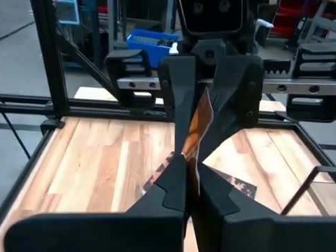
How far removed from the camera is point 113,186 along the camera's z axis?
1.583 ft

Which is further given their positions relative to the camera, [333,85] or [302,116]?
[302,116]

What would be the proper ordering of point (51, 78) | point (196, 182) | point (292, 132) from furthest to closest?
point (292, 132)
point (51, 78)
point (196, 182)

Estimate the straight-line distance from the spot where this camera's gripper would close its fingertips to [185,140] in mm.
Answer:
21

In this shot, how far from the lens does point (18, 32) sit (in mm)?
3320

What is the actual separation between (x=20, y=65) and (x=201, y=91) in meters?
2.926

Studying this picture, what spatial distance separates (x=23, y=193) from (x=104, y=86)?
0.319m

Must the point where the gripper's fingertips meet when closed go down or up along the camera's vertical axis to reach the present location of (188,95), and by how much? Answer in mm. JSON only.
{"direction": "up", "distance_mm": 39}

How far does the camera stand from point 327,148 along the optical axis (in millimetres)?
1951

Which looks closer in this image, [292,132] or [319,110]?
[319,110]

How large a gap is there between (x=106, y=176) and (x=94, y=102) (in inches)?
11.46

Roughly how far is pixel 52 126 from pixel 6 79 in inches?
83.25

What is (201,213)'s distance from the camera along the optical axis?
0.258ft

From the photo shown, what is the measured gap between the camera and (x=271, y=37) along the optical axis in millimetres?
4138

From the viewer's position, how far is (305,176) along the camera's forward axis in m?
0.570

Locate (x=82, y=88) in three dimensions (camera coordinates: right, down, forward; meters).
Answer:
(-0.300, -0.132, 0.793)

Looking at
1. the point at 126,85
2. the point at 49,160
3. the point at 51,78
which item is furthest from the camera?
the point at 51,78

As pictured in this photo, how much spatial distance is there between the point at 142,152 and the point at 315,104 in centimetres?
44.7

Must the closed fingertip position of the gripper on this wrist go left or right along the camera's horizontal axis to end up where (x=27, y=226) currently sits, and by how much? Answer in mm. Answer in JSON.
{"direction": "left", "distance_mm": 31}

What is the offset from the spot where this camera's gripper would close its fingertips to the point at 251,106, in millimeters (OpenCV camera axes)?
(50, -34, 54)

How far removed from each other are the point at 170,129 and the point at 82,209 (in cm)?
32.9

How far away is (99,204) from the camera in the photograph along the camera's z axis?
442mm

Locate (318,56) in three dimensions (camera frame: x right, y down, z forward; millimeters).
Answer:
(97, -45, 146)

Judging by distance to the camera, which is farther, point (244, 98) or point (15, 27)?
point (15, 27)

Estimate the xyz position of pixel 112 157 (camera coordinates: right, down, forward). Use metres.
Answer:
(-0.136, 0.078, 0.549)

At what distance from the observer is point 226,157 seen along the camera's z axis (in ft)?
1.946

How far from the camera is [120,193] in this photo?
468mm
